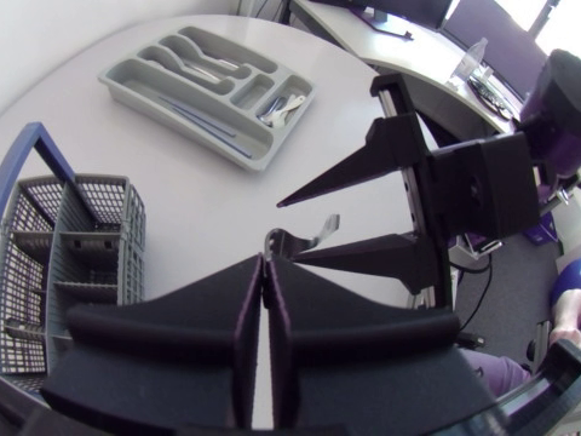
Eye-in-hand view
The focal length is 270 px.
Question: 32 centimeters — is the basket seen at <70, 253> closer than that to the camera? Write 1 for yes and 0 for no.
Answer: 1

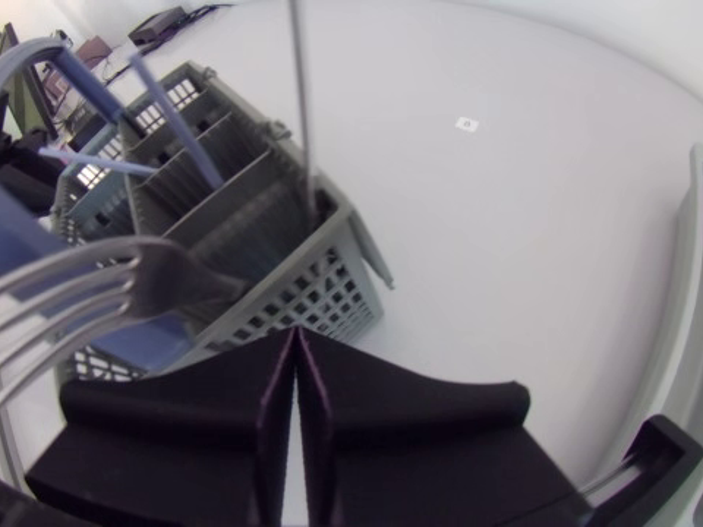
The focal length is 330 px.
Question: 10 centimeters — is the spot at <438, 270> closer than that to the camera? Write 1 for yes and 0 for no.
Answer: 0

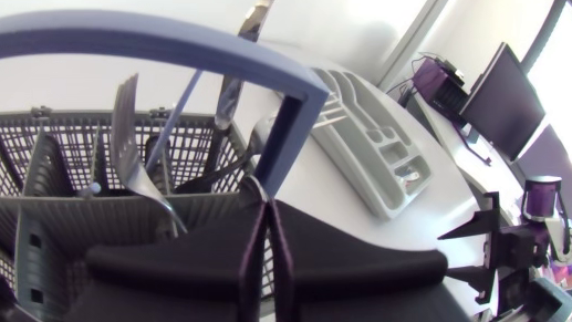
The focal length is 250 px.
Question: 36 centimeters — is the spot at <354, 115> closer than that to the camera? Write 1 for yes and 0 for no.
Answer: 0

